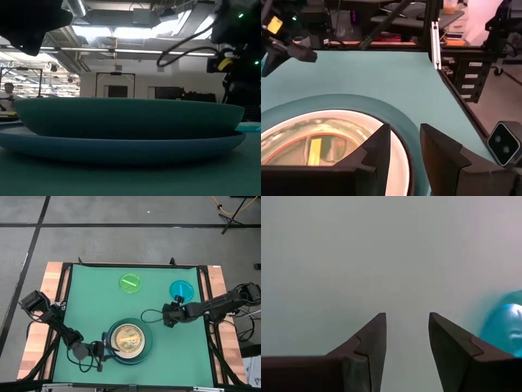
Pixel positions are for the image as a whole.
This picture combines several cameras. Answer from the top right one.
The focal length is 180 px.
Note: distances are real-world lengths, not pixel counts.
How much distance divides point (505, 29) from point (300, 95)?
628mm

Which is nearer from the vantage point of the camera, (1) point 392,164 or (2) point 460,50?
(1) point 392,164

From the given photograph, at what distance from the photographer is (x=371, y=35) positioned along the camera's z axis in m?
0.566

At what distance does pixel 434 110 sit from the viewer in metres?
0.336

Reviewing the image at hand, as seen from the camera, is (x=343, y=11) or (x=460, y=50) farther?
(x=343, y=11)

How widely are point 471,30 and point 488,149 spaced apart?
3159 mm

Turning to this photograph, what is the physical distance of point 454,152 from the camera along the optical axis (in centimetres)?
6.8

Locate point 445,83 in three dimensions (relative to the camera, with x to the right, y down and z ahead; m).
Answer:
(0.133, -0.035, 0.436)

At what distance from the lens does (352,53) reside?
1.913 feet

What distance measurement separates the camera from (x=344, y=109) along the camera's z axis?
0.885ft

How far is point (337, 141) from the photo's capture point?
8.97 inches

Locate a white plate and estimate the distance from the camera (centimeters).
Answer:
(404, 158), 20.0 centimeters

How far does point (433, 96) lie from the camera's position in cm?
38.0

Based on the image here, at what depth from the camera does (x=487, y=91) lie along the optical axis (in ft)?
6.754

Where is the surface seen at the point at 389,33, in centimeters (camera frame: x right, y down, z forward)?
(-1.1, -29.4, 80.4)

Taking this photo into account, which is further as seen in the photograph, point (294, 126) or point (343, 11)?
point (343, 11)

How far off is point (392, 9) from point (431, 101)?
711mm

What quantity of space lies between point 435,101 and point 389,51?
1.038 ft
